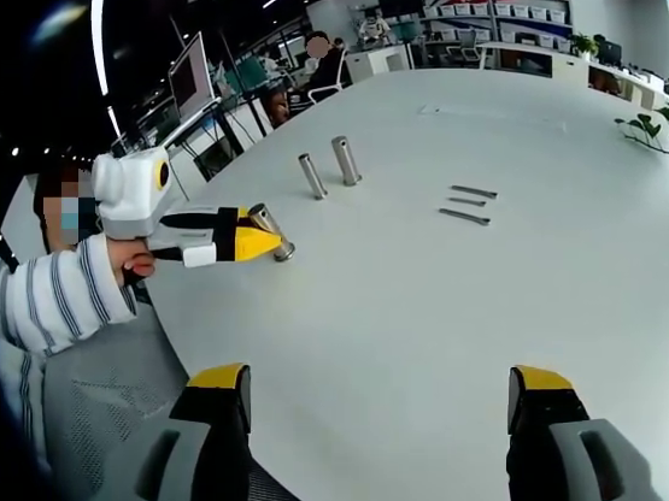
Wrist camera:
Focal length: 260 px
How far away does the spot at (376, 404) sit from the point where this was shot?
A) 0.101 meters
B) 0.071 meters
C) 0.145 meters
C
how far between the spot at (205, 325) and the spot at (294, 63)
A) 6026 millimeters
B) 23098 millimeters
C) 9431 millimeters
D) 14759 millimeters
A
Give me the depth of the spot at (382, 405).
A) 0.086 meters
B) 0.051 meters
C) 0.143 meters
C
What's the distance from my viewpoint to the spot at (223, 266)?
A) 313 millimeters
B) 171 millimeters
A
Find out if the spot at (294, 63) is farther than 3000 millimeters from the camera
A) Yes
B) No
A
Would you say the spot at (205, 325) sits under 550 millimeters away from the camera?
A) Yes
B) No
A
